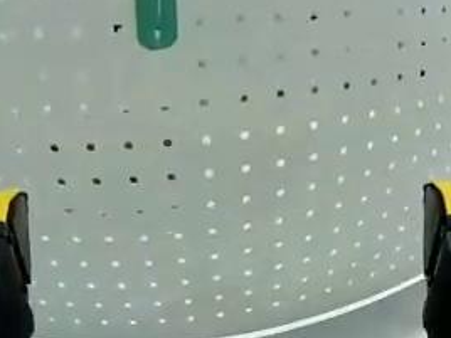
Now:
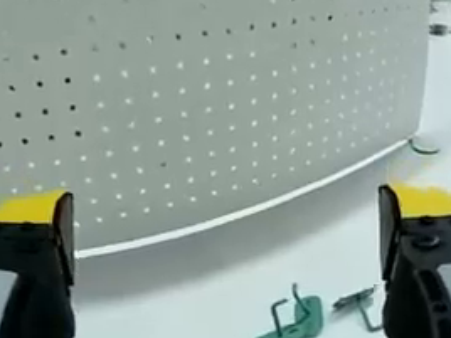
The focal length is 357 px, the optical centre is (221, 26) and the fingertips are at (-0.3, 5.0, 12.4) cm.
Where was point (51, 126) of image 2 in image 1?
[137, 201]
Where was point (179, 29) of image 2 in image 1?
[282, 86]
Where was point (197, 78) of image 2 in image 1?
[304, 144]
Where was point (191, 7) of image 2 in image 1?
[295, 60]
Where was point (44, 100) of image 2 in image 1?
[130, 172]
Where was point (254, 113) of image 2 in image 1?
[369, 186]
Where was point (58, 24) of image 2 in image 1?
[148, 88]
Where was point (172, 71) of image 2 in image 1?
[276, 136]
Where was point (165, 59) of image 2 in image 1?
[269, 122]
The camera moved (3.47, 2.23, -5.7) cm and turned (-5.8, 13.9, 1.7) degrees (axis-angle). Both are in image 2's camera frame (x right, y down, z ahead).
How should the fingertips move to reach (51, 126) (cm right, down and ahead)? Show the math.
In image 1: (137, 201)
Lens distortion: too large to triangulate
Depth by eye ≈ 28.4 cm
Right of the camera ≈ -15.2 cm
Down from the camera ≈ 9.0 cm
From the fingertips = (right, down, depth) - fingertips = (-15.2, 9.0, 28.4) - (-0.3, 5.0, 12.4) = (-14.9, 4.0, 16.0) cm
Would closing now pinch that exact spot? no
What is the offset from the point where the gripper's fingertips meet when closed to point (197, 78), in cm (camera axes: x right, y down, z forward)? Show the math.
In image 1: (304, 144)
Lens distortion: too large to triangulate
Depth by eye ≈ 33.6 cm
Right of the camera = (x - centre x) * depth / focal length = (197 - 221) * 33.6 / 357 = -2.3 cm
Down from the camera = (y - centre y) * depth / focal length = (78 - 26) * 33.6 / 357 = 4.9 cm
From the fingertips = (right, down, depth) - fingertips = (-2.3, 4.9, 33.6) - (-0.3, 5.0, 12.4) = (-2.0, -0.1, 21.2) cm
Would closing now pinch that exact spot? no
